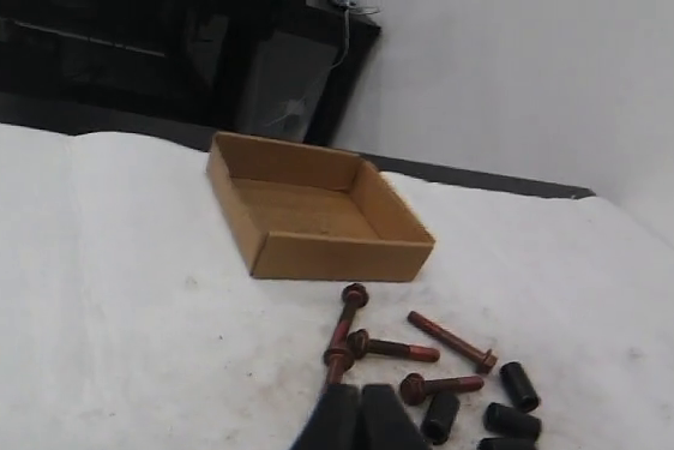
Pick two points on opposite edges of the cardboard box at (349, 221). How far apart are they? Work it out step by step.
True span ≈ 17.5 cm
Endpoints: (219, 201), (428, 233)
Span in pixels = √((428 − 219)² + (233 − 201)²) = 211 px
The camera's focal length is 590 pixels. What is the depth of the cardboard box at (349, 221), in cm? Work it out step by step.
Depth = focal length × true span / span in pixels = 590 × 17.5 / 211 = 48.9 cm
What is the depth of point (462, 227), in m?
0.637
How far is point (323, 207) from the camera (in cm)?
55.2
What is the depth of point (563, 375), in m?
0.471
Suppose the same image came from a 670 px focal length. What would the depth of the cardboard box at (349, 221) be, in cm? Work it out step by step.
Depth = focal length × true span / span in pixels = 670 × 17.5 / 211 = 55.6 cm
